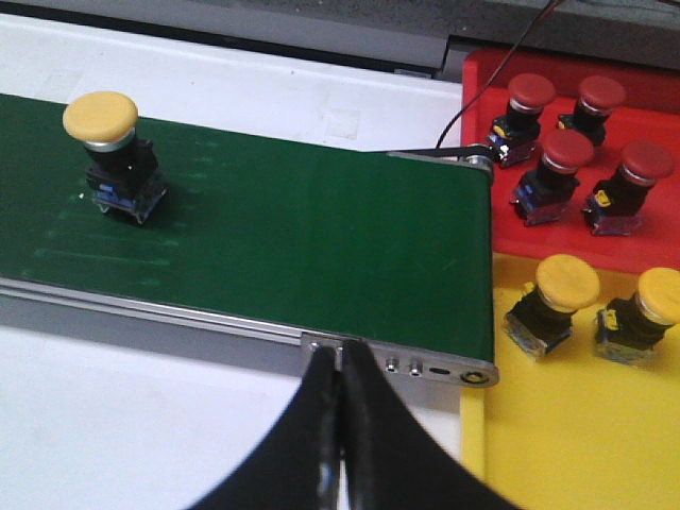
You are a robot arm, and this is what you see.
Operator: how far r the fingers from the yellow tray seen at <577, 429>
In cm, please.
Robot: 27.9 centimeters
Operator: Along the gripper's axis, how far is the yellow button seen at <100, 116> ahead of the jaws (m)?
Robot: 0.197 meters
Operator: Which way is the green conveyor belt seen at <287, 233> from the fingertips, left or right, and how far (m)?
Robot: 0.034 meters left
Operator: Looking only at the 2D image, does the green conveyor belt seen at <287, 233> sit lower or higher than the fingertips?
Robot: higher
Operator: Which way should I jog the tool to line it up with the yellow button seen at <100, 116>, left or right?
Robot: left
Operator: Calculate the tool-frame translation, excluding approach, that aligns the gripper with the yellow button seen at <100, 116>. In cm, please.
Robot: 13.1 centimeters left, 3.5 centimeters up
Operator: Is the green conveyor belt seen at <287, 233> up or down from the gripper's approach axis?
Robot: down
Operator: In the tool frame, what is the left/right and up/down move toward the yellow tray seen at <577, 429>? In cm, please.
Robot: 15.2 centimeters right, 15.9 centimeters down
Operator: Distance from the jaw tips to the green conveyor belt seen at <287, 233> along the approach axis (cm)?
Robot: 22.1 centimeters
